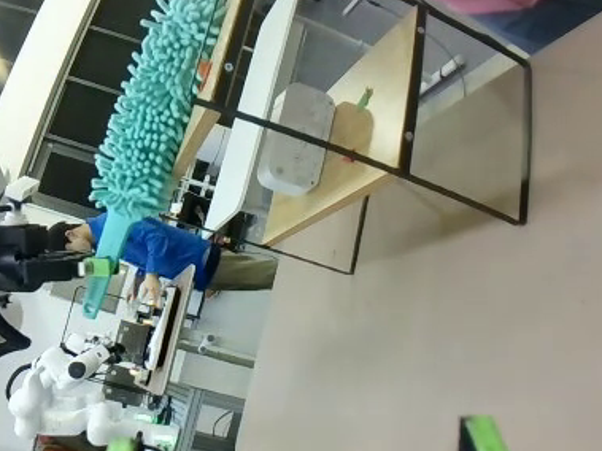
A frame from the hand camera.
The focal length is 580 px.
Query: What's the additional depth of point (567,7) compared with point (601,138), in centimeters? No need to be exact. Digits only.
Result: 22
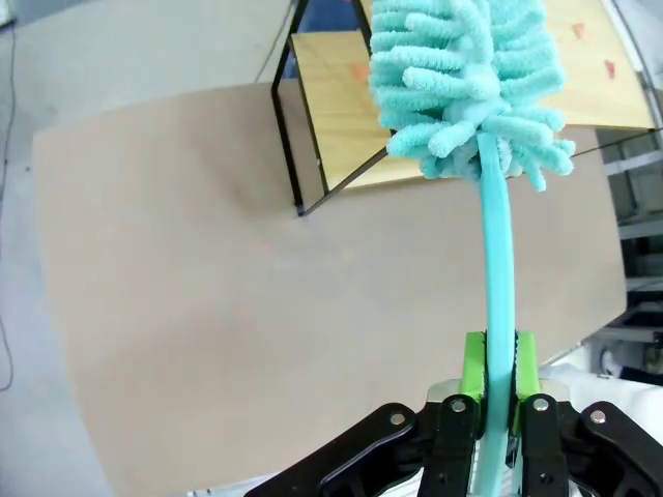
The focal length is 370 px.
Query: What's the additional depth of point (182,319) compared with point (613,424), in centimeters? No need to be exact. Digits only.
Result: 39
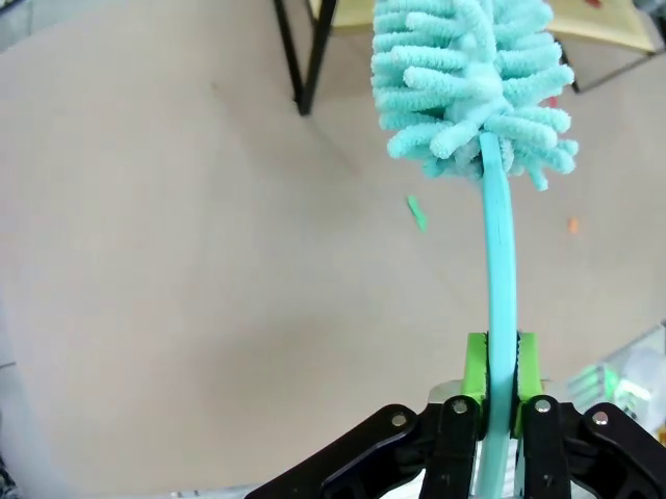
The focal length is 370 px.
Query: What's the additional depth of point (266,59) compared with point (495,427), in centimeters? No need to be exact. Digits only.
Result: 23
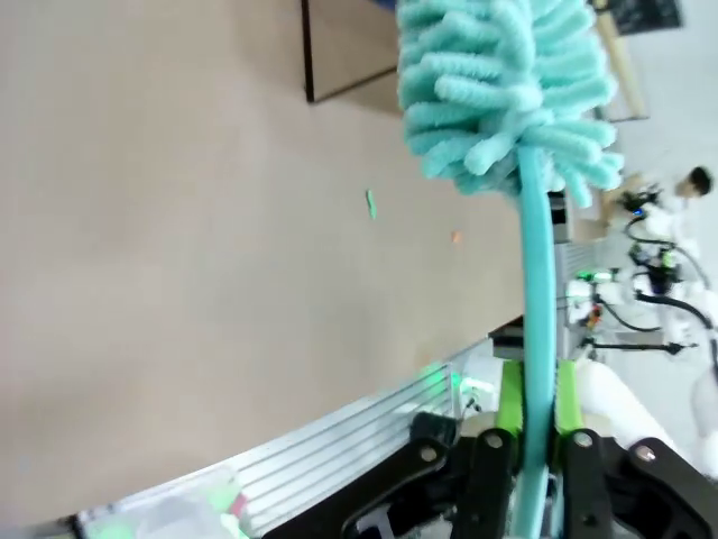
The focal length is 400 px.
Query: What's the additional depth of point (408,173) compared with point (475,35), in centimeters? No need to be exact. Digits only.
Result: 51
